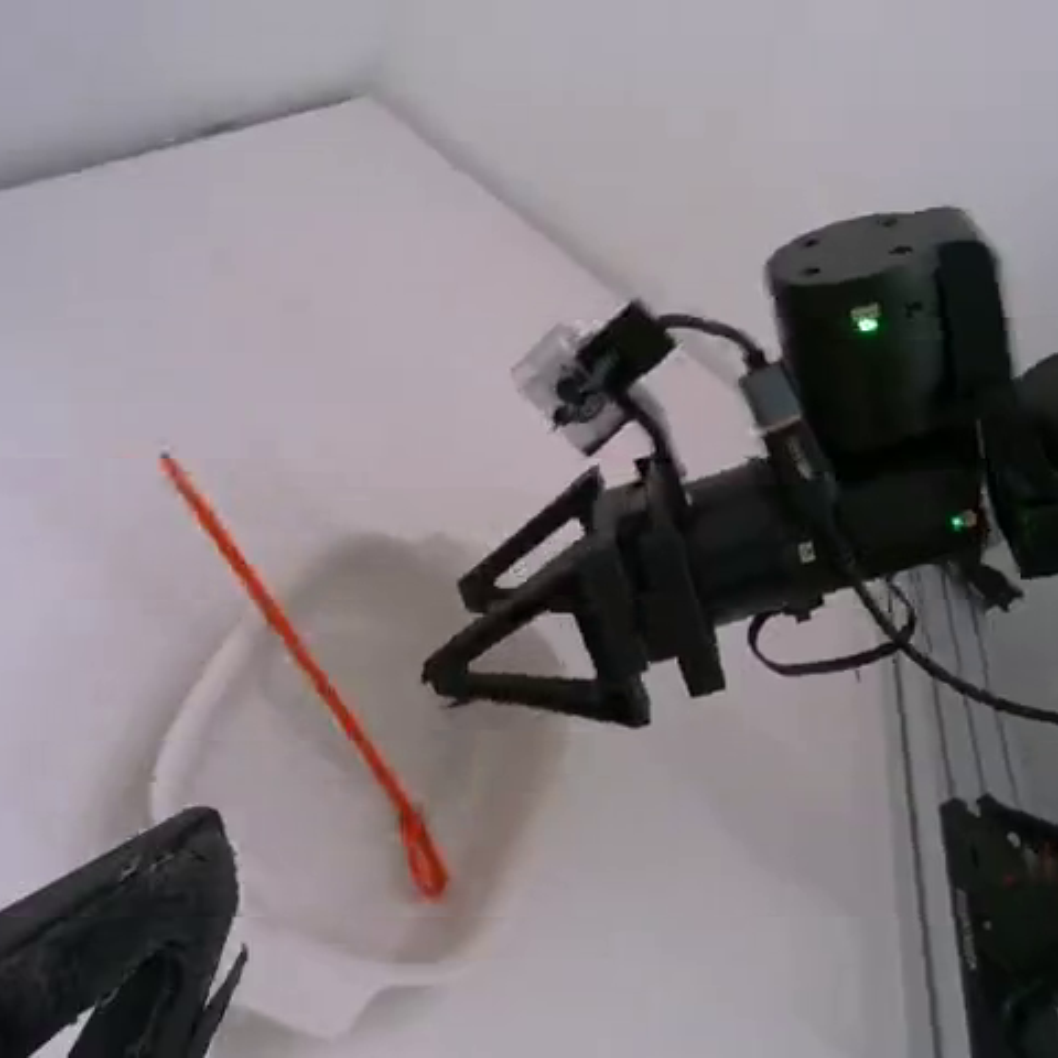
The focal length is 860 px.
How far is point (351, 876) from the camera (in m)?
0.340
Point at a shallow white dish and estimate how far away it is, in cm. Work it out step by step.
Pixel: (336, 926)
Endpoints: (250, 615), (461, 966)
Size in the image = √((461 - 250)² + (966 - 615)²) = 410 px
Physical size ≈ 16.0 cm
Depth = focal length × physical size / size in the image = 860 × 16.0 / 410 = 33.6 cm
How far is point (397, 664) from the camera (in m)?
0.420
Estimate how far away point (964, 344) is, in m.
0.274
